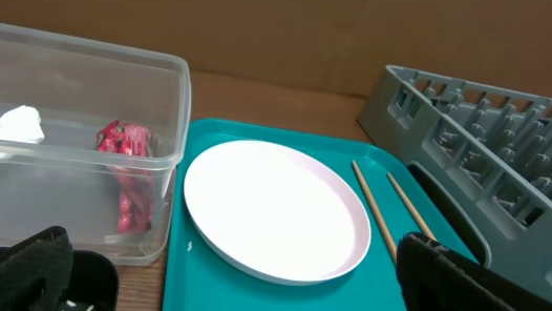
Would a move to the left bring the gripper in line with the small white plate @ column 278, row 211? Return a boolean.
False
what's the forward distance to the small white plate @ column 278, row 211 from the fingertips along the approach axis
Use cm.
I'd say 20 cm.
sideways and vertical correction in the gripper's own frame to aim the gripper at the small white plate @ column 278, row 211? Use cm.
Go 4 cm to the right and 16 cm down.
